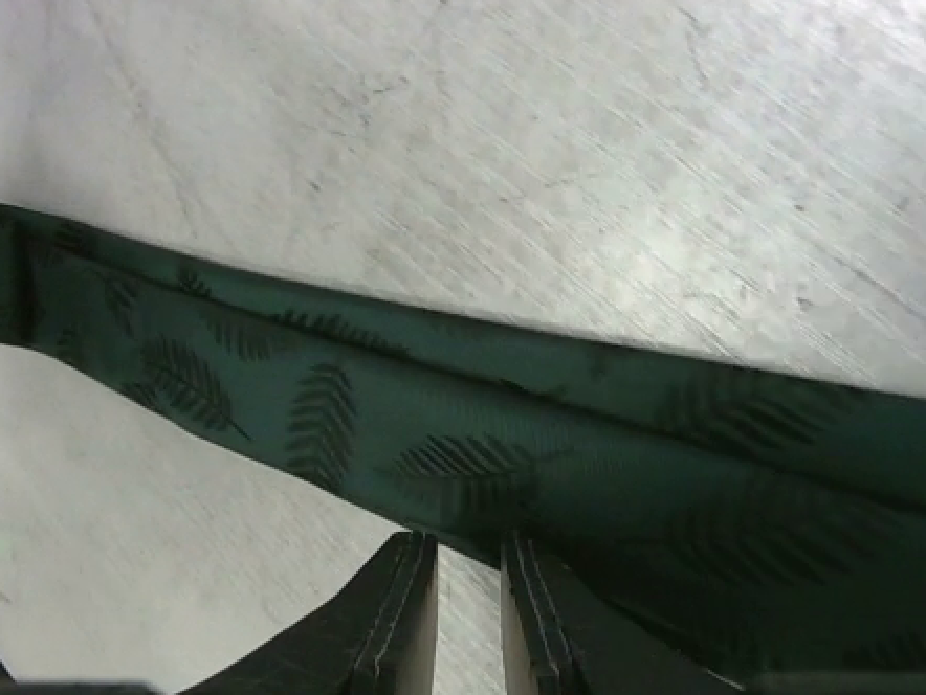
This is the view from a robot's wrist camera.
In which lateral direction, left or right, does the dark green leaf-printed fabric necktie at (778, 522) sit relative to the gripper?
right
In this picture, how far from the camera is the dark green leaf-printed fabric necktie at (778, 522)?
4.8 inches
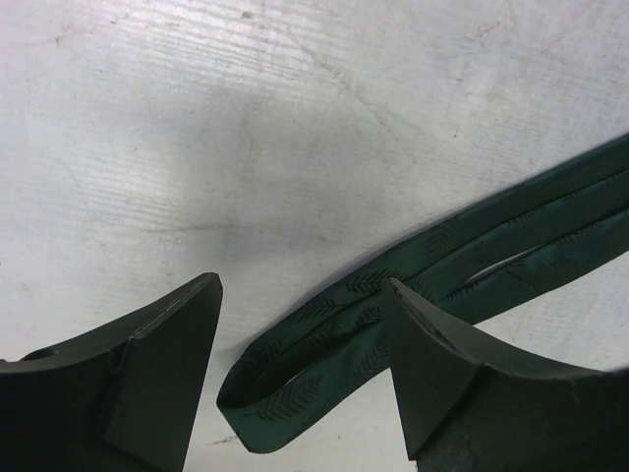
In which lateral direction, left or right, does the dark green leaf-printed fabric necktie at (538, 235) sit relative to the gripper?
right
In this picture, how far from the camera is the dark green leaf-printed fabric necktie at (538, 235)?
8.8 inches
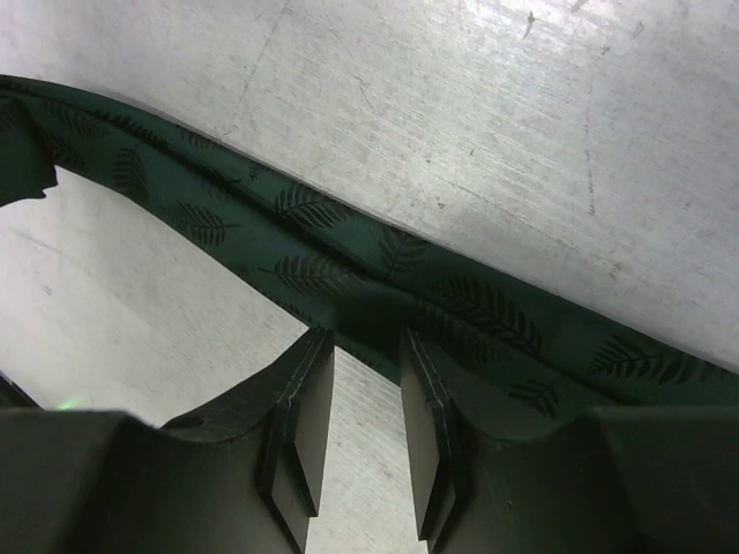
In this picture, how far from the camera is the dark green leaf-printed fabric necktie at (352, 276)?
5.9 inches
